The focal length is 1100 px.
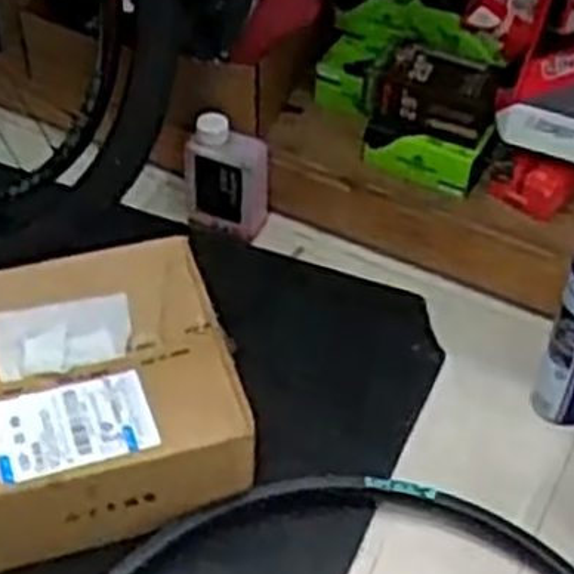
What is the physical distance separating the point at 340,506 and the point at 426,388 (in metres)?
0.227

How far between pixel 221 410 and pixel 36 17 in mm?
538

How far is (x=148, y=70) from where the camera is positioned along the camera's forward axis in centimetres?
123.3

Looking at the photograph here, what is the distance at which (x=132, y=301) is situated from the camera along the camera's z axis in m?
1.102

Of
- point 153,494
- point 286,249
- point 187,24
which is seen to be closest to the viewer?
point 153,494

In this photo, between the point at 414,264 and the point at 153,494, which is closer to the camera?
the point at 153,494

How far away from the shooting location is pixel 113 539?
1030 mm

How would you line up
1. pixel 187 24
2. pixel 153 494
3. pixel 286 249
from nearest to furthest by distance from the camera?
pixel 153 494, pixel 187 24, pixel 286 249

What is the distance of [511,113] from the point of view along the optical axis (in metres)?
1.201

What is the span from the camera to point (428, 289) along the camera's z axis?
1310 millimetres

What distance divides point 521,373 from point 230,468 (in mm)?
400

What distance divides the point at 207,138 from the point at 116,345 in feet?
0.962

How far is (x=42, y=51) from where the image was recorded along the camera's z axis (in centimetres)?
129.3

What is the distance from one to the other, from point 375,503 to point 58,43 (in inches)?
24.93

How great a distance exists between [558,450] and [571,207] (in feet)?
0.901

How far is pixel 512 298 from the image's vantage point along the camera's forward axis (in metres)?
1.290

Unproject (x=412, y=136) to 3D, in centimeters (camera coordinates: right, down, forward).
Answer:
(14.2, -17.0, 124.7)

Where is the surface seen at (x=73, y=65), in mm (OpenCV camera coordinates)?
(-244, -253, 1266)

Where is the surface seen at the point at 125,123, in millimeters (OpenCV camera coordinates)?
(-188, -190, 1284)

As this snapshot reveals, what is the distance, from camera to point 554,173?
1218 mm

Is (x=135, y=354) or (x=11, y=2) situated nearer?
(x=135, y=354)

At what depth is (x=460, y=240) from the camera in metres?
1.272

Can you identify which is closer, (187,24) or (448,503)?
(448,503)
